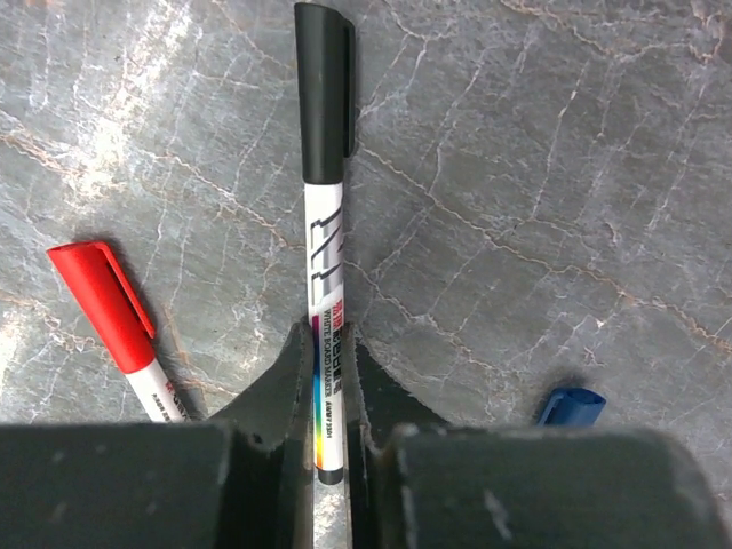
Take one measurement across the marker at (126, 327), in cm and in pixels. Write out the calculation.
True size ≈ 1.4 cm
Edge pixels: (104, 342), (146, 315)
Apparent size = sqrt((146 - 104)^2 + (342 - 315)^2) = 50 px
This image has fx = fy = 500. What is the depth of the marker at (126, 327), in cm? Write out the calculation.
Distance = focal length * true size / apparent size = 500 * 1.4 / 50 = 14.0 cm
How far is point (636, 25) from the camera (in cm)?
12.3
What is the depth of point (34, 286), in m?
0.15
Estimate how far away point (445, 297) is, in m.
0.15
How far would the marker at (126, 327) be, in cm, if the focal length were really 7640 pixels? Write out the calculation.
Distance = focal length * true size / apparent size = 7640 * 1.4 / 50 = 213.9 cm
